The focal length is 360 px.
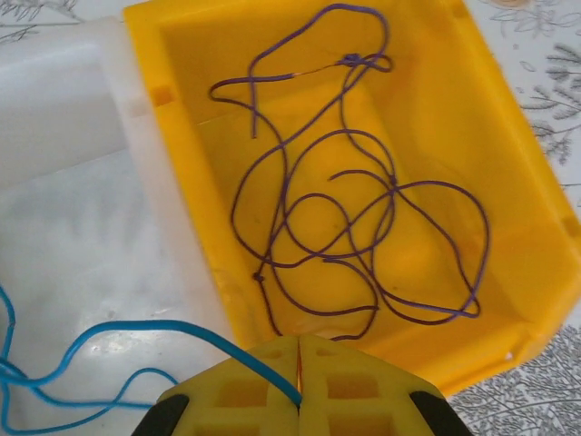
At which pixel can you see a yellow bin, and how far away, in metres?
(508, 136), 0.125 metres

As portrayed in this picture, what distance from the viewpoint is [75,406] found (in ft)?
0.538

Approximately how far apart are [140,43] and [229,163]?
7.9cm

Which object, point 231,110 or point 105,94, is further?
point 231,110

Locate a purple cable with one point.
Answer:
(392, 186)

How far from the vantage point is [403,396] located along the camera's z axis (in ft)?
0.201

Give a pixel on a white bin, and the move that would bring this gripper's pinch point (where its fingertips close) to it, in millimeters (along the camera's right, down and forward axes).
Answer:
[73, 182], offset (-114, -54, 88)

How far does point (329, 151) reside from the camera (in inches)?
7.63

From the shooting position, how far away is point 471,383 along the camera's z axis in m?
0.154

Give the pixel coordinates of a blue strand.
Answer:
[146,323]

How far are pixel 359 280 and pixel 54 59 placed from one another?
0.156 m

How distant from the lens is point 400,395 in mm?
62

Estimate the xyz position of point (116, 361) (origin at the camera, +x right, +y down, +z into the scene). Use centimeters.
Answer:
(-8.5, 6.9, 16.9)

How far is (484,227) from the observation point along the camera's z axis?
15.2 centimetres

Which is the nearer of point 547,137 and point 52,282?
point 52,282

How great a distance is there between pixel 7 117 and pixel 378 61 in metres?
0.155

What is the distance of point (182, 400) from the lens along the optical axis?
62 mm

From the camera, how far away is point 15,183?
0.174 m

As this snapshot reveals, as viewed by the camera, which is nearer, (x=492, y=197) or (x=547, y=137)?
(x=492, y=197)

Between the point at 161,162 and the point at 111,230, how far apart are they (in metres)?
0.089

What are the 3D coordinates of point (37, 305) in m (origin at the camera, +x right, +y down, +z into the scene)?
(-0.124, 0.043, 0.170)
